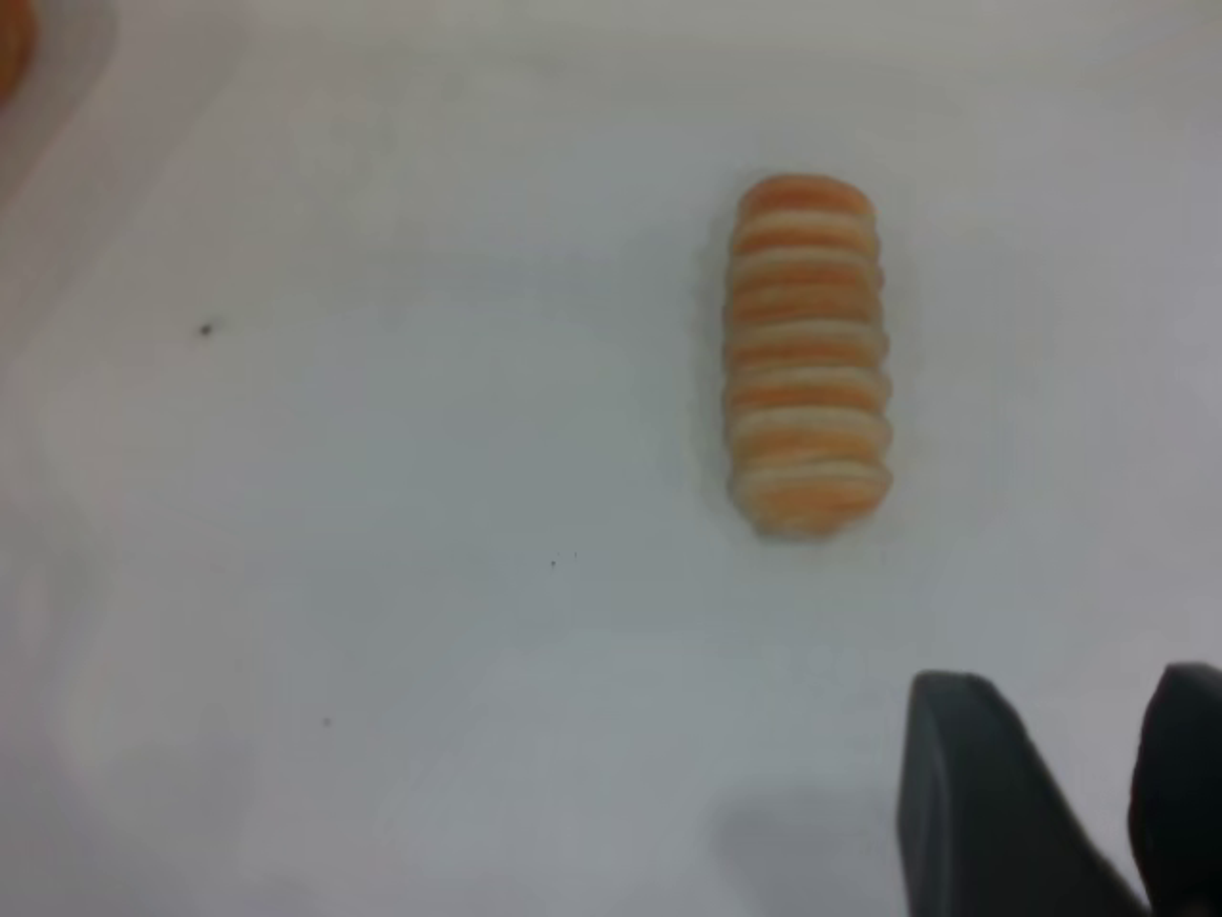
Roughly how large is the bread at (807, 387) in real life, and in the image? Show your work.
True size: about 14.2 cm
Edges: (807, 176), (807, 535)
Size in pixels = 535 - 176 = 359 px
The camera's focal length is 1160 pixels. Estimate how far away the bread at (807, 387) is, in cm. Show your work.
Distance from the camera = focal length * true size / size in pixels = 1160 * 14.2 / 359 = 45.9 cm
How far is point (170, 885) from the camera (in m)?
0.423
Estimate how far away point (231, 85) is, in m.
0.521
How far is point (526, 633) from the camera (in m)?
0.445
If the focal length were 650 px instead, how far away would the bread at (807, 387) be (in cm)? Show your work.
Distance from the camera = focal length * true size / size in pixels = 650 * 14.2 / 359 = 25.7 cm
